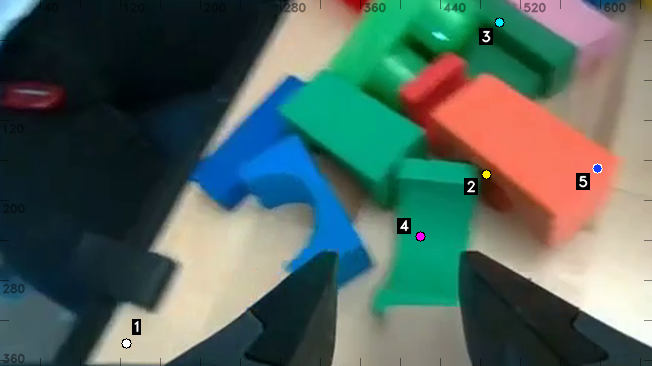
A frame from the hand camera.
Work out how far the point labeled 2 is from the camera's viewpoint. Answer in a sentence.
The picture puts the point labeled 2 at a depth of 175 mm.
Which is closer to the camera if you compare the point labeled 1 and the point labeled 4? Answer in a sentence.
Of the point labeled 1 and the point labeled 4, the lower depth value goes to the point labeled 4.
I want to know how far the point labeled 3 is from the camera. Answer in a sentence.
Measured from the camera, the point labeled 3 is 207 mm away.
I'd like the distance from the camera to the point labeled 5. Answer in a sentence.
The z-distance from the camera to the point labeled 5 is 149 mm.
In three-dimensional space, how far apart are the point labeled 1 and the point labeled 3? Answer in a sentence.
In the real scene, the point labeled 1 and the point labeled 3 are separated by 223 mm, point to point.
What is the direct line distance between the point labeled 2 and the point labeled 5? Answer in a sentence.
A string stretched from the point labeled 2 to the point labeled 5 would measure 38 mm.
